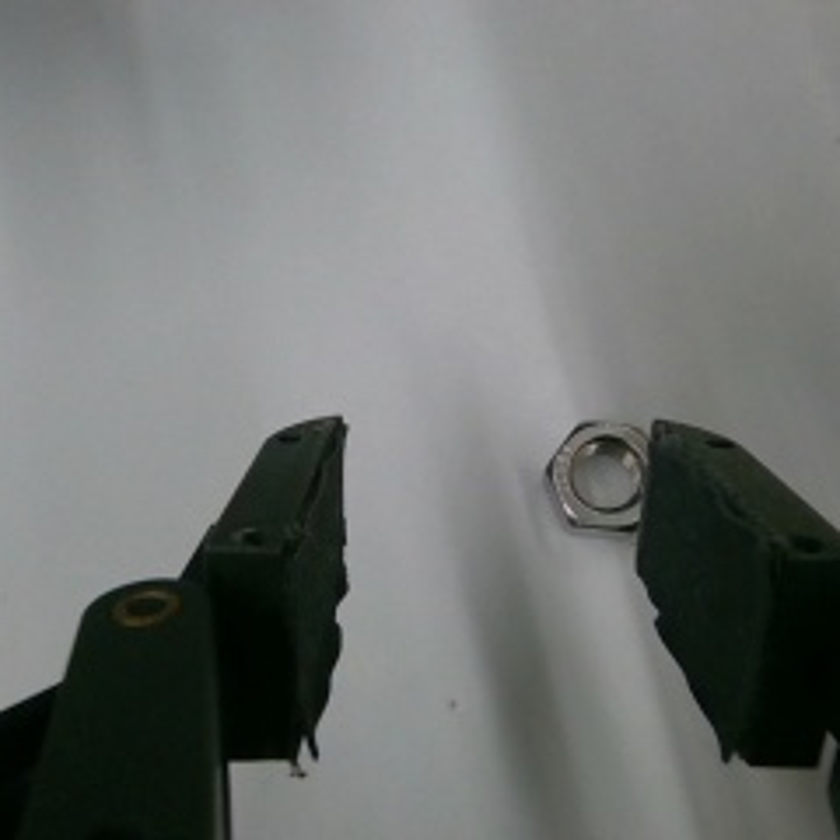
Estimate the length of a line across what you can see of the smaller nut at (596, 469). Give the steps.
Actual size: about 2.2 cm
Edge pixels: (596, 421), (596, 530)
Size in the image = 530 - 421 = 109 px
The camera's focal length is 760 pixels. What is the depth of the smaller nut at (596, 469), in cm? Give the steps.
Depth = focal length * actual size / size in the image = 760 * 2.2 / 109 = 15.3 cm
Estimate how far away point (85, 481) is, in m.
0.168
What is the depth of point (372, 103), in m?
0.187
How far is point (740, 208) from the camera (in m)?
0.172
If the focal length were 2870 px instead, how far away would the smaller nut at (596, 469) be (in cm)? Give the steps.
Depth = focal length * actual size / size in the image = 2870 * 2.2 / 109 = 57.9 cm
